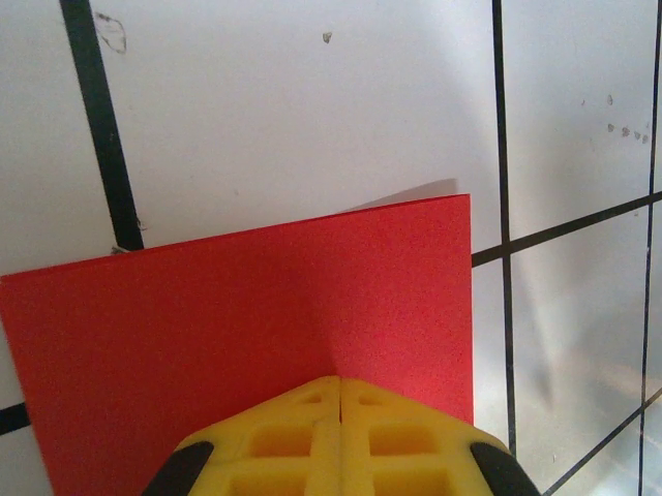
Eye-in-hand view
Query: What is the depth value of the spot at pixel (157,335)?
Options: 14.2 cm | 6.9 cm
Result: 6.9 cm
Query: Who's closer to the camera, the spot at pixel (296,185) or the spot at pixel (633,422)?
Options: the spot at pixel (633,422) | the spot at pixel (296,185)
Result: the spot at pixel (296,185)
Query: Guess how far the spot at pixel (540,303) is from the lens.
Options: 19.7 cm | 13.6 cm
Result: 13.6 cm
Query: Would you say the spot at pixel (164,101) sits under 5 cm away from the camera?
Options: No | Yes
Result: No
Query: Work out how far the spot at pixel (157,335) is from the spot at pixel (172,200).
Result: 2.3 cm
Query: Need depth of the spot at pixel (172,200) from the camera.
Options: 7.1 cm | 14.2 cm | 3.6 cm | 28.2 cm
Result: 7.1 cm
